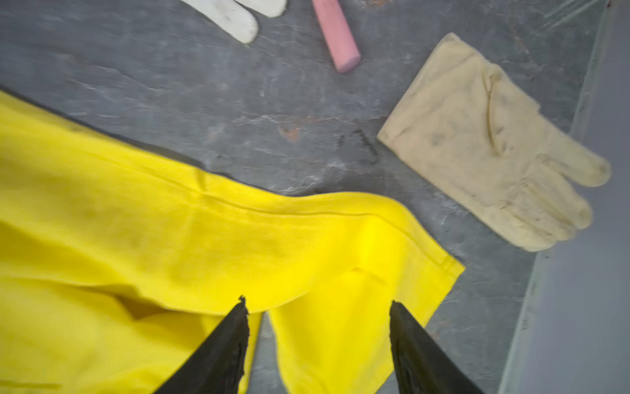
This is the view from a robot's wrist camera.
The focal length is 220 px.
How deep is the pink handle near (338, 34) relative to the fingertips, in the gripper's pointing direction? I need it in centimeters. Still 18.2 cm.
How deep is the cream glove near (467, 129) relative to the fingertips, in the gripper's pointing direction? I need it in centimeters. Still 18.2 cm.
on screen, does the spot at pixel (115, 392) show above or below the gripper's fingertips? In the image, the spot at pixel (115, 392) is below the gripper's fingertips.
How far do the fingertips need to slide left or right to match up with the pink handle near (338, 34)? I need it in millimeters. Around 18 mm right.
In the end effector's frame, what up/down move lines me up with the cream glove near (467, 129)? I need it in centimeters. Move 3.8 cm up.
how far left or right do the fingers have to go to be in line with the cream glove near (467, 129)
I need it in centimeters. Looks like 16.2 cm right.
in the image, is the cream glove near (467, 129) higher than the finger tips Yes.
